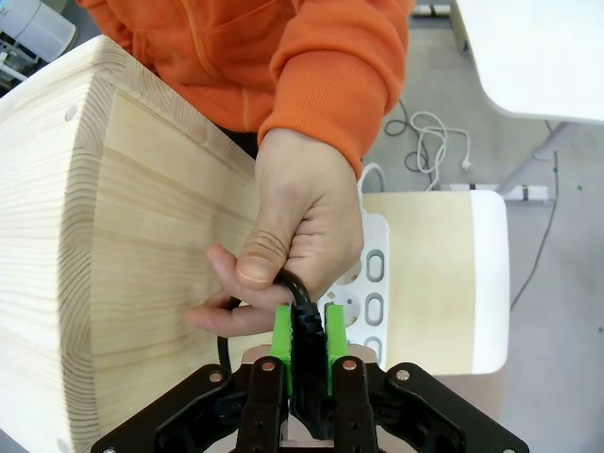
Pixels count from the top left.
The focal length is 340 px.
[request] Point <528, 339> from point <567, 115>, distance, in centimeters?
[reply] 102.2 centimeters
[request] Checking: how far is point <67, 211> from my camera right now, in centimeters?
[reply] 10.9 centimeters
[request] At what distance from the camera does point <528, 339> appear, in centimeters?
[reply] 106.7 centimeters
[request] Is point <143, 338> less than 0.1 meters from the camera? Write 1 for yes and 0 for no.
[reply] 0
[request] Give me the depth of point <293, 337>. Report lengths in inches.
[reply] 5.0 inches
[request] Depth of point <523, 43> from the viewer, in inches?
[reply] 15.8 inches
